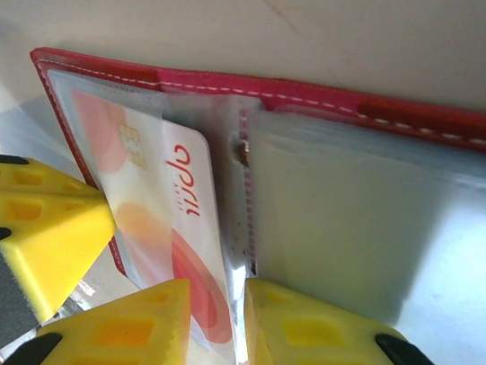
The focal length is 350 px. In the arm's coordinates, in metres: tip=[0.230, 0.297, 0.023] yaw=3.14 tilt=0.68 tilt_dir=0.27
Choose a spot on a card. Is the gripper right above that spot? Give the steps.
Card: pixel (171, 198)
Going straight down, the gripper lands at: (224, 289)
Gap right in the image ≈ -0.018 m
Gap up in the image ≈ 0.023 m
Image right, in the arm's axes = (cos(yaw), sin(yaw)) = (cos(3.14), sin(3.14)) = (-1.000, 0.002)
Image up, in the arm's axes = (-sin(yaw), cos(yaw)) = (-0.002, -1.000)
Move = gap right × image right + gap up × image up = -0.018 × (-1.000, 0.002) + 0.023 × (-0.002, -1.000) = (0.018, -0.023) m
New position = tip + move = (0.230, 0.297) + (0.018, -0.023) = (0.248, 0.274) m
Length of the move = √(0.018² + (-0.023)²) = 0.029 m
Lined up (within 0.02 m)? 0.029 ≥ 0.02, so no
